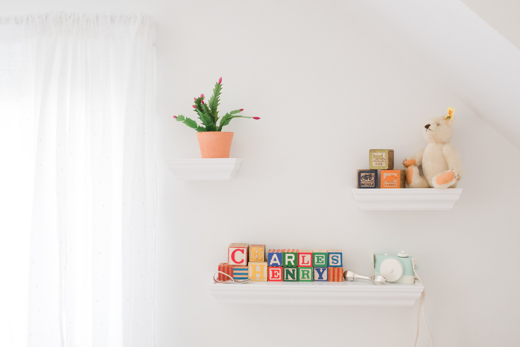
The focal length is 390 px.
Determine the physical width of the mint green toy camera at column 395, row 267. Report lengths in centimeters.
It measures about 12.6 cm.
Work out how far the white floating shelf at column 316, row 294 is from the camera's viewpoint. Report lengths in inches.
The depth is 42.7 in.
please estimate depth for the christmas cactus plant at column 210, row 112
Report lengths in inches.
43.5 in.
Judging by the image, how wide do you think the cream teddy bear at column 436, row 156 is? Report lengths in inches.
Looks like 6.2 in.
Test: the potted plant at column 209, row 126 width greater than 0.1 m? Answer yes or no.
yes
